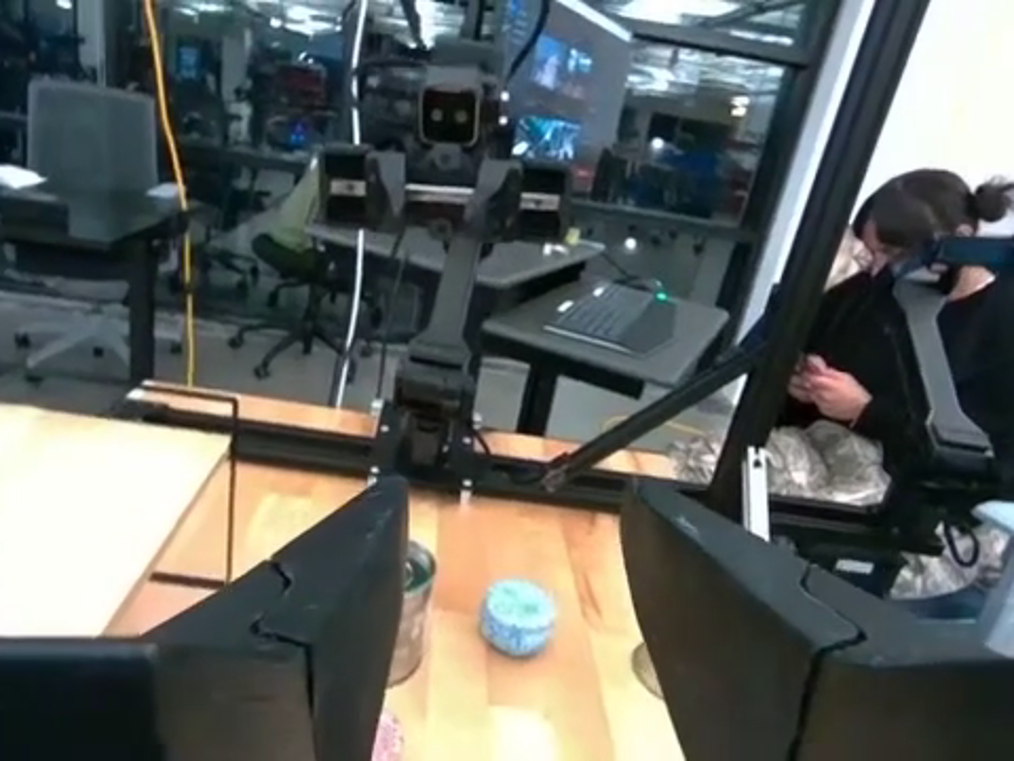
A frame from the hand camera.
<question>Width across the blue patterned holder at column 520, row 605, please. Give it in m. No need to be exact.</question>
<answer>0.06 m.</answer>
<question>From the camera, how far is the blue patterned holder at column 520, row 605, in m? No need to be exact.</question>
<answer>0.58 m.</answer>
